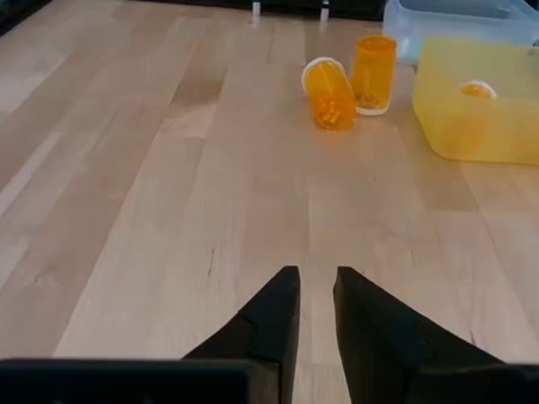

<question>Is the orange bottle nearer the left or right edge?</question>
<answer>right</answer>
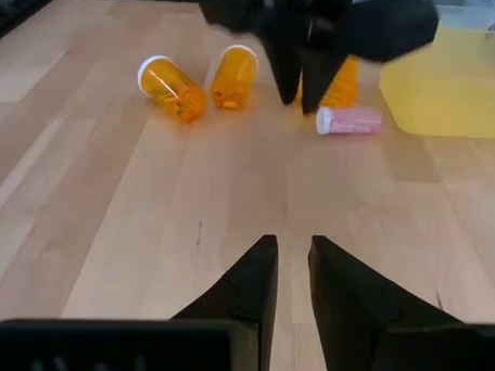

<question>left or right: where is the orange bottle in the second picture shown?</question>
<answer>left</answer>
